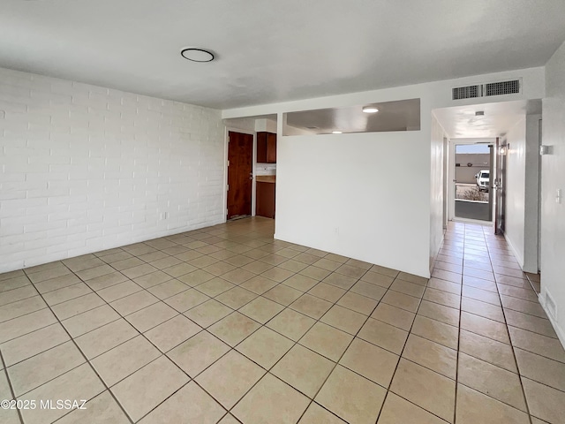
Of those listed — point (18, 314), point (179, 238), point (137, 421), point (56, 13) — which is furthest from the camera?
point (179, 238)

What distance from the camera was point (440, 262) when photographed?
160 inches

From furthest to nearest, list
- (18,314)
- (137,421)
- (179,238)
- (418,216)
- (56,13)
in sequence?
(179,238) → (418,216) → (18,314) → (56,13) → (137,421)

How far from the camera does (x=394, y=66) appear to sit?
2838 millimetres

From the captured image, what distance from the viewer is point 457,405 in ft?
5.17

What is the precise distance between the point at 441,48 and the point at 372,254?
2.59m

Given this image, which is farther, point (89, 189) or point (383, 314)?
point (89, 189)

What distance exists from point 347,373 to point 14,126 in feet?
14.9

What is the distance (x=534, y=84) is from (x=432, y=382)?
3020 mm

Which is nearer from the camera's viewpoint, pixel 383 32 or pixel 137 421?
pixel 137 421

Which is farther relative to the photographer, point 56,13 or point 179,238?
point 179,238

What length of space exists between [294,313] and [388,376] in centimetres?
98

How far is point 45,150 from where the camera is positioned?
3.56 m

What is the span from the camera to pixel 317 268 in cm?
371

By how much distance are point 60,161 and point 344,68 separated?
155 inches

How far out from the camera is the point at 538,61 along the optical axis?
257 centimetres

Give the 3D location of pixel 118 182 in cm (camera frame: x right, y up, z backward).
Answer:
(-267, 48, -436)

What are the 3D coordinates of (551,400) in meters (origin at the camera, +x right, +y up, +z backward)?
(1.61, -1.13, -1.61)

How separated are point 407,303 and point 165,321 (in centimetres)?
238

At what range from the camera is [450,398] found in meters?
1.62

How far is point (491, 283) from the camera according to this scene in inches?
131

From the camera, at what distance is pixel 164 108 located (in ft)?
15.9

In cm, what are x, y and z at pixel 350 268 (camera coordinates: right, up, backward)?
(95, -79, -371)
